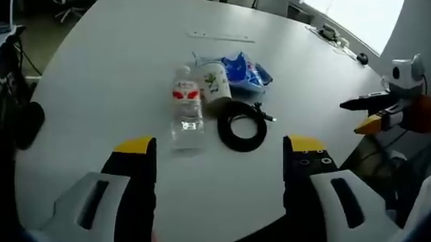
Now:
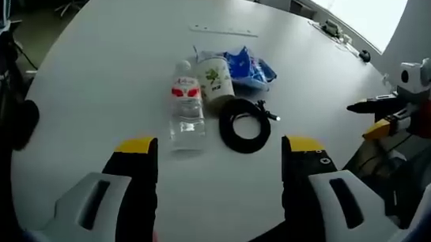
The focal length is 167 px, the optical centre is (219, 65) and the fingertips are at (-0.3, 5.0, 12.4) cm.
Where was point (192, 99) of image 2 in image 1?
[192, 101]
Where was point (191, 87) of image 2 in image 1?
[191, 90]
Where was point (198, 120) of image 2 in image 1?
[198, 120]
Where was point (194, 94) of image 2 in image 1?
[194, 96]
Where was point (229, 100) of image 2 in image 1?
[227, 102]
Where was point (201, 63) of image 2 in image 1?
[199, 68]
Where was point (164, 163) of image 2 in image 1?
[163, 162]
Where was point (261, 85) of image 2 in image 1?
[257, 88]
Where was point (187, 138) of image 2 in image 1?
[188, 137]
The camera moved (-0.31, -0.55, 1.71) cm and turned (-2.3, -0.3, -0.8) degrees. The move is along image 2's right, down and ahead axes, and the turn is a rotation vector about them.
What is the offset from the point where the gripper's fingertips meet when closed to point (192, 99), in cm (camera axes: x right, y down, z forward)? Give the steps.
Same point in image 1: (192, 101)
Lens distortion: small
With the camera's turn undone = (192, 101) rotated by (2.3, 0.3, 0.8) degrees = (193, 94)
Shift in y = 94 - 99 = -5 px, too small to triangulate
Estimated depth: about 25.3 cm
Right of the camera = (x - centre x) * depth / focal length = (192 - 219) * 25.3 / 167 = -4.1 cm
Down from the camera = (y - centre y) * depth / focal length = (99 - 65) * 25.3 / 167 = 5.2 cm
Offset = (right, down, depth) - fingertips = (-4.1, 5.2, 25.3) - (-0.3, 5.0, 12.4) = (-3.8, 0.2, 12.9) cm
Between the fingers? no
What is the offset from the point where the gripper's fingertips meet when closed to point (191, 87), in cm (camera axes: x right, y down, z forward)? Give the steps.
Same point in image 1: (191, 90)
Lens distortion: small
With the camera's turn undone = (191, 90) rotated by (2.3, 0.3, 0.8) degrees = (192, 83)
Shift in y = 83 - 87 = -4 px, too small to triangulate
Estimated depth: about 27.0 cm
Right of the camera = (x - centre x) * depth / focal length = (191 - 219) * 27.0 / 167 = -4.5 cm
Down from the camera = (y - centre y) * depth / focal length = (87 - 65) * 27.0 / 167 = 3.6 cm
Offset = (right, down, depth) - fingertips = (-4.5, 3.6, 27.0) - (-0.3, 5.0, 12.4) = (-4.2, -1.4, 14.6) cm
Between the fingers? no
